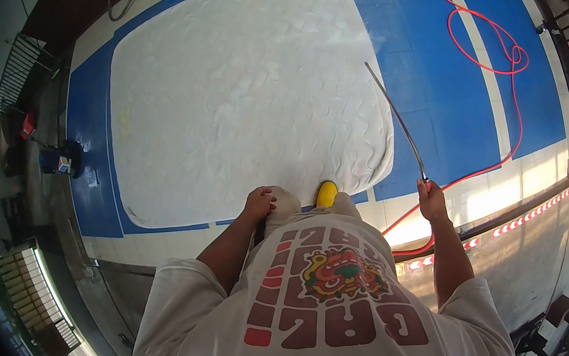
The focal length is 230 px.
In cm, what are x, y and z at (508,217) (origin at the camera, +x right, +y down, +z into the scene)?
(156.7, 33.1, 104.8)

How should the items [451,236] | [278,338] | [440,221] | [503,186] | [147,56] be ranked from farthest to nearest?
[147,56]
[503,186]
[440,221]
[451,236]
[278,338]

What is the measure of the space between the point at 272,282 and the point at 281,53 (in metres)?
1.281

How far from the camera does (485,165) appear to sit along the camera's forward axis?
1.053 metres

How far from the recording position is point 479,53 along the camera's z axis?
97.6 cm

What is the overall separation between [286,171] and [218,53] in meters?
0.870

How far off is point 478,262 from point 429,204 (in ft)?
4.239

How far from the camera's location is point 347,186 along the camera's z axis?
1.229 meters

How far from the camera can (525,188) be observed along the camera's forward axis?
1.014 metres

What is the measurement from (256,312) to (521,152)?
1.849m

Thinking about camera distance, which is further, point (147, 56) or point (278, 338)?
point (147, 56)

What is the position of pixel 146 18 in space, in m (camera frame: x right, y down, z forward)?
(-1.196, -1.242, 1.305)

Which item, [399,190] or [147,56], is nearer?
[399,190]

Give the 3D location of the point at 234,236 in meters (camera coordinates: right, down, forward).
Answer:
(-0.112, 0.131, 0.499)

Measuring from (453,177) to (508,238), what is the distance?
0.734 m

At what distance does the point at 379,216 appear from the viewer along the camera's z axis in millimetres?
1260

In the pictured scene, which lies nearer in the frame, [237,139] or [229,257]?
[229,257]

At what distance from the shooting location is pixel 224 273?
395 mm

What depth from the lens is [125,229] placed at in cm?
161.9

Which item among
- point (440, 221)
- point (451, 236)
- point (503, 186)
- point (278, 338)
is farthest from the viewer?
point (503, 186)

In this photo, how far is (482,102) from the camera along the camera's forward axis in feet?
3.304

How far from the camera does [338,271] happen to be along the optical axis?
288 millimetres

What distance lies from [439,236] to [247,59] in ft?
4.327
